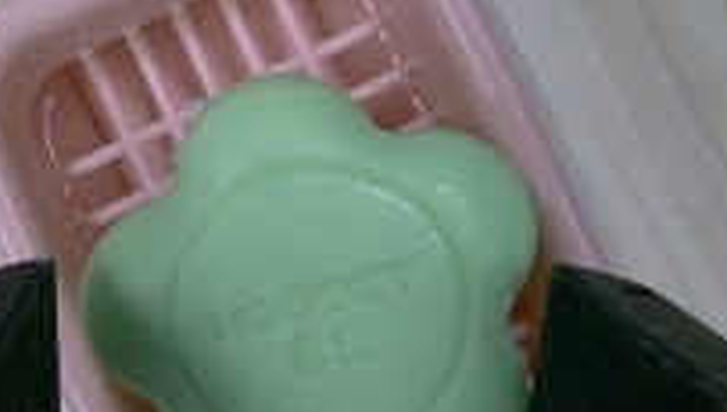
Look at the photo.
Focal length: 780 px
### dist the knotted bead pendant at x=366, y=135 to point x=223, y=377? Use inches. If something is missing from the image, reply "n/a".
n/a

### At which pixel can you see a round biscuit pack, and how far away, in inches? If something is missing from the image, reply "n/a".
n/a

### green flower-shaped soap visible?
Yep.

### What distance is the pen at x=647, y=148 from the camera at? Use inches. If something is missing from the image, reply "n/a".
n/a

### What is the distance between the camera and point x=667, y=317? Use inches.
3.4

